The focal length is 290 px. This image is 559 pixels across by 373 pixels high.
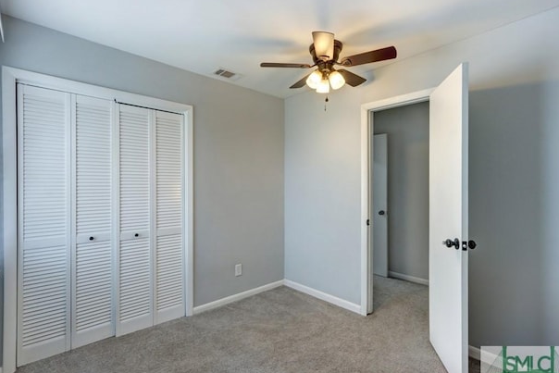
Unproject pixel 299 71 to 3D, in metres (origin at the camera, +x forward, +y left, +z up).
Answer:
(2.88, -0.20, 1.14)

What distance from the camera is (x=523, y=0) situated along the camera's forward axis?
1777 millimetres

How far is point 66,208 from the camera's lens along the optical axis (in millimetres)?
2202

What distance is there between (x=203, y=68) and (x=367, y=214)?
216 centimetres

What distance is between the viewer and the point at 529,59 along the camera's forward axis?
6.41 ft

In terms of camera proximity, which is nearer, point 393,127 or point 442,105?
point 442,105

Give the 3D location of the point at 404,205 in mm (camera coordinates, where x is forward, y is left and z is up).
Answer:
(3981, -1725, -256)

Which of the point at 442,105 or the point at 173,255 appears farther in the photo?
the point at 173,255

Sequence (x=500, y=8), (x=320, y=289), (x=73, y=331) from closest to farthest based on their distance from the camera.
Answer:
(x=500, y=8) < (x=73, y=331) < (x=320, y=289)

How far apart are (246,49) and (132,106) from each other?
110 centimetres

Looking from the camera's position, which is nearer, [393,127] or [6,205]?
[6,205]

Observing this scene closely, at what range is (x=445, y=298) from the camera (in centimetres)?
200

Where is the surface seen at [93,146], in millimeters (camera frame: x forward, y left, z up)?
(2320, 1486, 318)

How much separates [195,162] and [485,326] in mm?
2795

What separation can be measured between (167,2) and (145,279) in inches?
87.3

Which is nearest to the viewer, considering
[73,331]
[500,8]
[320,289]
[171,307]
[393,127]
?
[500,8]

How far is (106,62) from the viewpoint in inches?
93.8

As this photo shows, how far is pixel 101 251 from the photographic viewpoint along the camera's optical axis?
2.37m

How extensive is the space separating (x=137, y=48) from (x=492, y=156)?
2894mm

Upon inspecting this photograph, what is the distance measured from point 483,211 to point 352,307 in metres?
1.55

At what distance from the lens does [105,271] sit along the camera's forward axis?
2.40 meters

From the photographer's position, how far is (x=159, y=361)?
212cm

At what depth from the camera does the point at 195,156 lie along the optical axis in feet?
9.60
